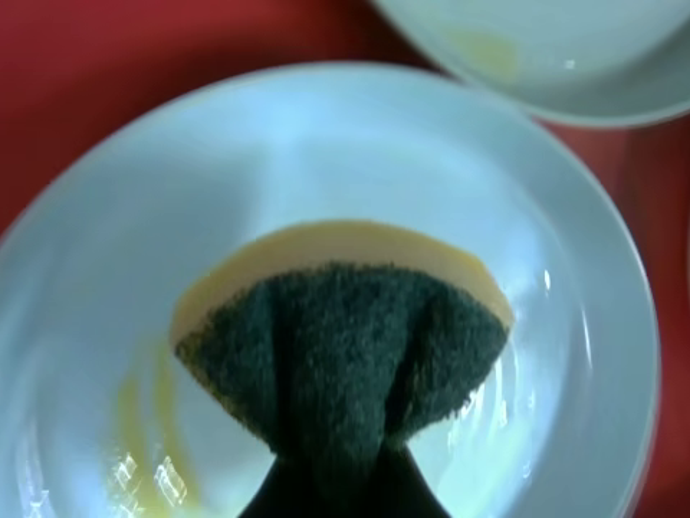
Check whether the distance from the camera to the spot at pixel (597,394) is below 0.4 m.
Yes

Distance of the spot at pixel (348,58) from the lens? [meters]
About 0.125 m

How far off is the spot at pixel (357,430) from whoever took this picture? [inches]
About 2.8 in

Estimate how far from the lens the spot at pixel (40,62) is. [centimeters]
About 10.8 cm

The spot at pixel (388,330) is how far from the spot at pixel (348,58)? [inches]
About 3.2 in

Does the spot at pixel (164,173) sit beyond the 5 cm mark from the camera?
Yes

